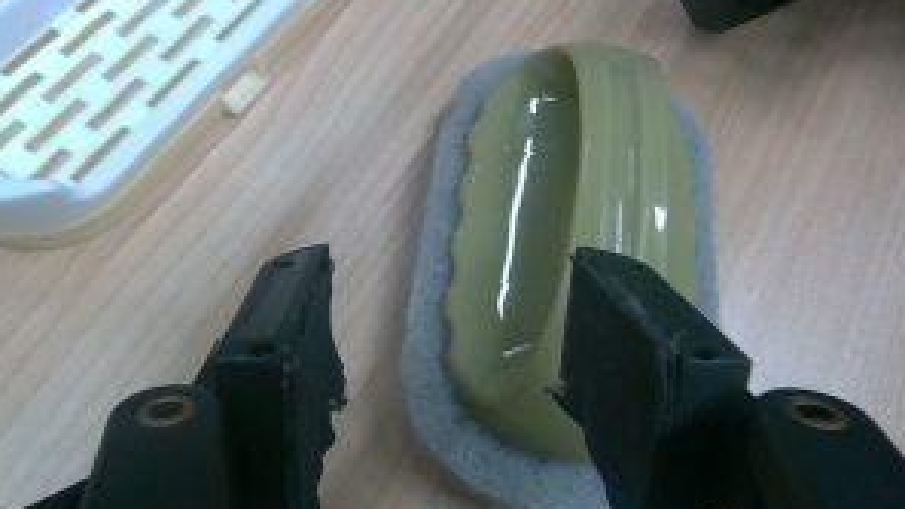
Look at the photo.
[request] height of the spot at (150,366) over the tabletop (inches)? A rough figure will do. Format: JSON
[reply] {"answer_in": 0}
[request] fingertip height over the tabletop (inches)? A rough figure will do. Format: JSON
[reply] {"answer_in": 3}
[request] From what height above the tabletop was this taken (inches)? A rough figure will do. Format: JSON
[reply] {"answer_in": 7}
